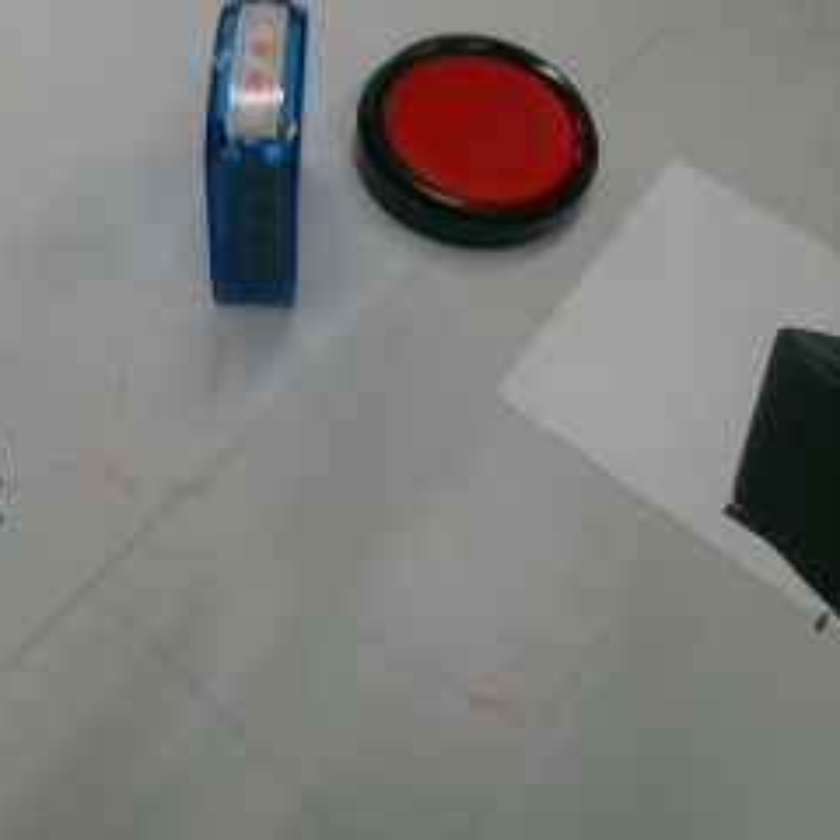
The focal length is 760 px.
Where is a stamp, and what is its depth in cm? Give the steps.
Location: (253, 166)
Endpoints: (209, 150), (300, 154)
Span in the image = sqrt((300 - 209)**2 + (154 - 150)**2) = 91 px
True span ~ 1.9 cm
Depth = focal length * true span / span in the image = 760 * 1.9 / 91 = 15.9 cm
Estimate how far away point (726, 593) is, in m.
0.176
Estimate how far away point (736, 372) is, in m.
0.201
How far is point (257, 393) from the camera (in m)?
0.188
